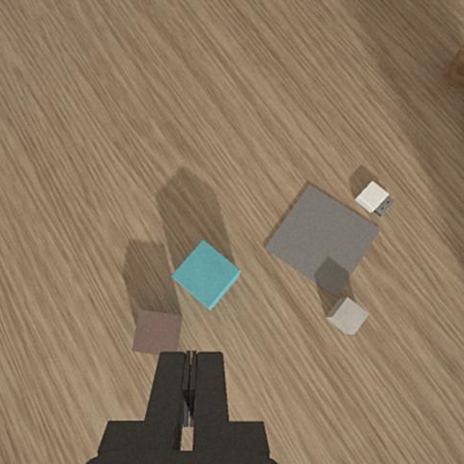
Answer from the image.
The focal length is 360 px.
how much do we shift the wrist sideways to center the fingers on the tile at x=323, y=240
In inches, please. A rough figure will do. Should be 5 in right.
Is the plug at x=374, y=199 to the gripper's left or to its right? The answer is right.
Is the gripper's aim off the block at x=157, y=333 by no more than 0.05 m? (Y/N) N
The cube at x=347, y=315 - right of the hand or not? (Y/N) Y
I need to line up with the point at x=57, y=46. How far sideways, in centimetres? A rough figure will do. Estimate: 18 cm left.
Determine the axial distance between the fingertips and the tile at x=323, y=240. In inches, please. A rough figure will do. 8 in along the approach axis.
